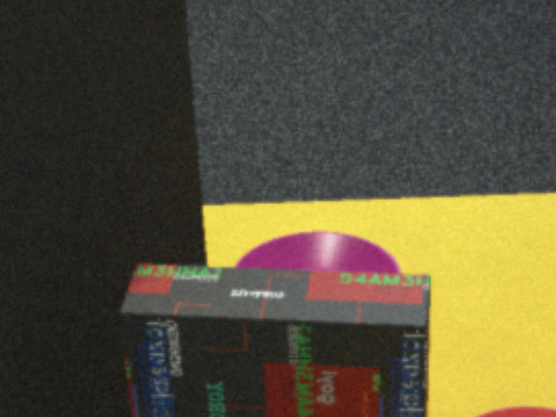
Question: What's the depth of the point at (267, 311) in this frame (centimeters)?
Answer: around 86.3 cm

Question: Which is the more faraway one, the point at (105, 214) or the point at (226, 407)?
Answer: the point at (105, 214)

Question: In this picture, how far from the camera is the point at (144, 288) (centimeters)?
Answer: around 88.9 cm

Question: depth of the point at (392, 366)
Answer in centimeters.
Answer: around 86.3 cm

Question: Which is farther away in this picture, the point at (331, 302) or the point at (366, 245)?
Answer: the point at (366, 245)

